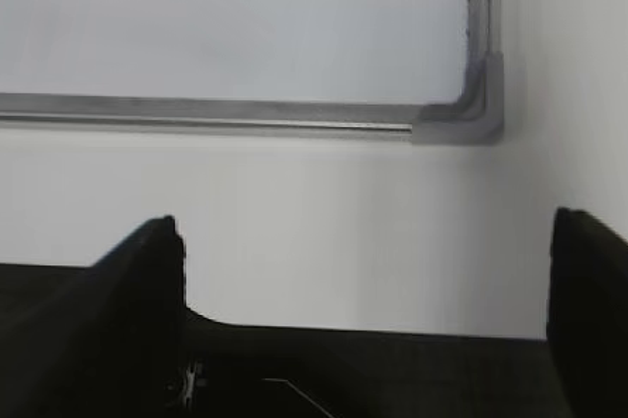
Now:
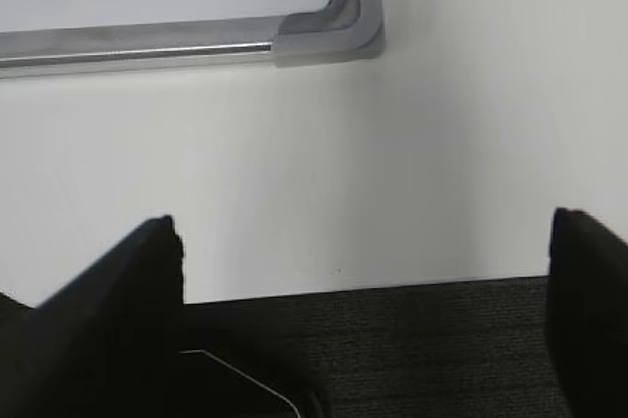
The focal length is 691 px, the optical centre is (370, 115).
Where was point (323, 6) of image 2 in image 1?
[455, 100]
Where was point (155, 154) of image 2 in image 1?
[312, 205]
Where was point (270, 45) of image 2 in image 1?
[410, 129]
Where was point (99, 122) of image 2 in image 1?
[271, 175]
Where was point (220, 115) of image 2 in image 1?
[365, 179]
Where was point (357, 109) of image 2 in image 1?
[475, 187]
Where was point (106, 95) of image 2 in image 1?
[278, 154]
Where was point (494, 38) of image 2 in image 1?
[596, 140]
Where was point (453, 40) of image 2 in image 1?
[561, 137]
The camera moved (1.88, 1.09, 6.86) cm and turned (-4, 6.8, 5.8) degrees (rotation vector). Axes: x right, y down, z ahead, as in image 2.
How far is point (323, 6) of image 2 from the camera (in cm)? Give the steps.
Match in image 1: (455, 100)
Lens distortion: small
Corrected for the turn = (455, 100) rotated by (4, -6.8, -5.8) degrees = (368, 48)
Parallax in x = 368 - 323 = 45 px
Pixels from centre = 368 - 370 = -2 px
Depth = (focal length · move right - pixels from centre · move ahead) / parallax = (691 · 1.88 - (-2) · 6.86) / 45 = (1299.08 - (-13.72)) / 45 = 1312.8 / 45 = 29.2 cm
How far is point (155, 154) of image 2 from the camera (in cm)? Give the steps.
Match in image 1: (312, 205)
Lens distortion: small
Corrected for the turn = (312, 205) rotated by (4, -6.8, -5.8) degrees = (236, 167)
Parallax in x = 236 - 155 = 81 px
Pixels from centre = 236 - 370 = -134 px
Depth = (focal length · move right - pixels from centre · move ahead) / parallax = (691 · 1.88 - (-134) · 6.86) / 81 = (1299.08 - (-919.24)) / 81 = 2218.32 / 81 = 27.4 cm
